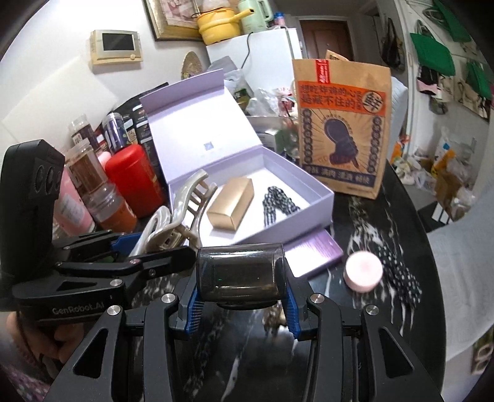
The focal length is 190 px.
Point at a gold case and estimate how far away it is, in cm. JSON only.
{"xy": [232, 203], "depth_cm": 30.1}
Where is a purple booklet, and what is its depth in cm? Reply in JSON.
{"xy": [315, 250], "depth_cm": 23.1}
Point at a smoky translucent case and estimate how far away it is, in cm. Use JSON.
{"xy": [241, 272], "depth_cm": 8.5}
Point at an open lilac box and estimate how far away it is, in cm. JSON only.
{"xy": [312, 191], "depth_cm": 29.4}
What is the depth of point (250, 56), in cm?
76.2
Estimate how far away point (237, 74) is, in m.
0.522
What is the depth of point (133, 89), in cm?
50.9
